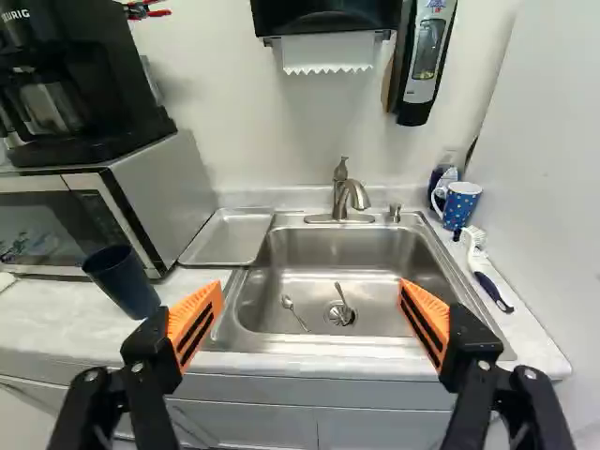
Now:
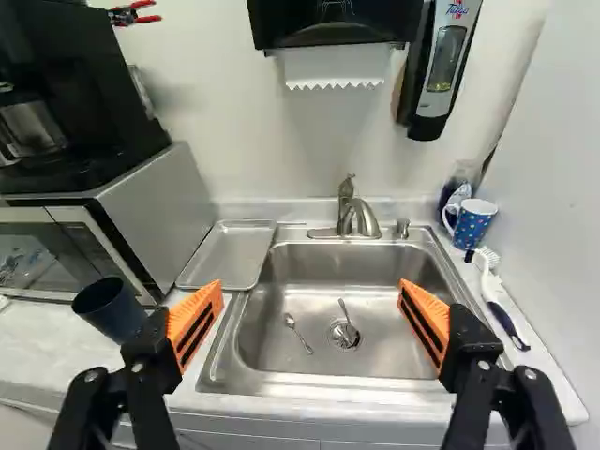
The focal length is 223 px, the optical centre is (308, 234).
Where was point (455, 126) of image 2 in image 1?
[440, 114]
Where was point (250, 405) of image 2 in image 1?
[251, 361]
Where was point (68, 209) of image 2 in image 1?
[84, 176]
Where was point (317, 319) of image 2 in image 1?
[314, 300]
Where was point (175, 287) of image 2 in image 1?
[178, 264]
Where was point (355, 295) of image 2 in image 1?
[351, 278]
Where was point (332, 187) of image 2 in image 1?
[327, 174]
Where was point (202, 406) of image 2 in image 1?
[203, 362]
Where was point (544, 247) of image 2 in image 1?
[523, 216]
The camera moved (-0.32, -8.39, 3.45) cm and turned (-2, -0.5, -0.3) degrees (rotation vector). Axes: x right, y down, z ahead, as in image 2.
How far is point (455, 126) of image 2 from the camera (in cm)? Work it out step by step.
Same point in image 1: (440, 114)
Lens distortion: small
Corrected for the turn = (440, 114) rotated by (2, 0.5, 0.3) degrees = (446, 104)
Disparity in y = 104 - 126 = -22 px
Pixels from centre = 104 - 234 = -130 px
Depth = (focal length × move down - pixels from centre × move ahead) / disparity = (223 × (-8.39) - (-130) × 3.45) / (-22) = (-1870.97 - (-448.5)) / (-22) = -1422.47 / (-22) = 64.7 cm
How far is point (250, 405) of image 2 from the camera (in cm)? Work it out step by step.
Same point in image 1: (251, 361)
Lens distortion: small
Corrected for the turn = (251, 361) rotated by (2, 0.5, 0.3) degrees = (253, 350)
Disparity in y = 350 - 405 = -55 px
Pixels from centre = 350 - 234 = 116 px
Depth = (focal length × move down - pixels from centre × move ahead) / disparity = (223 × (-8.39) - 116 × 3.45) / (-55) = (-1870.97 - 400.2) / (-55) = -2271.17 / (-55) = 41.3 cm
